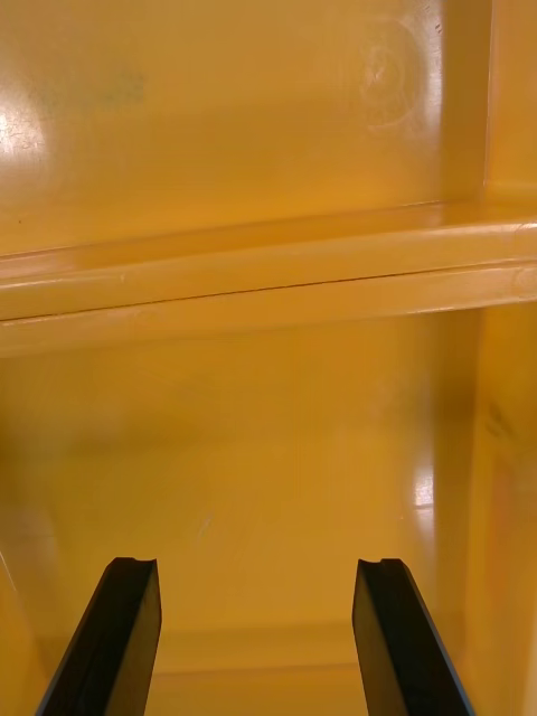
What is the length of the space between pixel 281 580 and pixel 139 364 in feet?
0.562

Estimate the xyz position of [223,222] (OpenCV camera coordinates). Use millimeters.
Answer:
(-17, -66, 215)

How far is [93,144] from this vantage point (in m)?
0.203

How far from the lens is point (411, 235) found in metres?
0.153

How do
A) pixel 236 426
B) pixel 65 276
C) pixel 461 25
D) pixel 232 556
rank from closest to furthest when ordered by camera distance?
pixel 65 276 < pixel 461 25 < pixel 236 426 < pixel 232 556

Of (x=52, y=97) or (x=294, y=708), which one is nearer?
(x=52, y=97)

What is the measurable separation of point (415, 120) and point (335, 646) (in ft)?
1.091

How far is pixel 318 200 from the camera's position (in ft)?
0.690

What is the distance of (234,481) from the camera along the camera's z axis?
0.868ft

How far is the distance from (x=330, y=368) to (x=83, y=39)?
19.1 centimetres

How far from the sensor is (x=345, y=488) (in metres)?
0.265

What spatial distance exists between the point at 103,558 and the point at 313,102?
29.1cm

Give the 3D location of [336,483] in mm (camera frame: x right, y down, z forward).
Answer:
(46, 76, 264)

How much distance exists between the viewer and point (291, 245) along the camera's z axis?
0.156 meters

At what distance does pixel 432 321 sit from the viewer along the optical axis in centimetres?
23.0

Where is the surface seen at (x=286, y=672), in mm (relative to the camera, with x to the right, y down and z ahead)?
(20, 229, 318)

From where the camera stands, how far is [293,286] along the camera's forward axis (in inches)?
6.30

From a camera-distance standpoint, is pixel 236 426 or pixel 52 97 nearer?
pixel 52 97

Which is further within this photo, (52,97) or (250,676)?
(250,676)

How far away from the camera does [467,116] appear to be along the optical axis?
0.197m

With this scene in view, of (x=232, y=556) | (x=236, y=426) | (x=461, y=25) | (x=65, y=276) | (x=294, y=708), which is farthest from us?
(x=294, y=708)

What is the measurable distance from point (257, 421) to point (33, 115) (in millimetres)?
186

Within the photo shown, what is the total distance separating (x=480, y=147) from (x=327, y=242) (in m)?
0.106
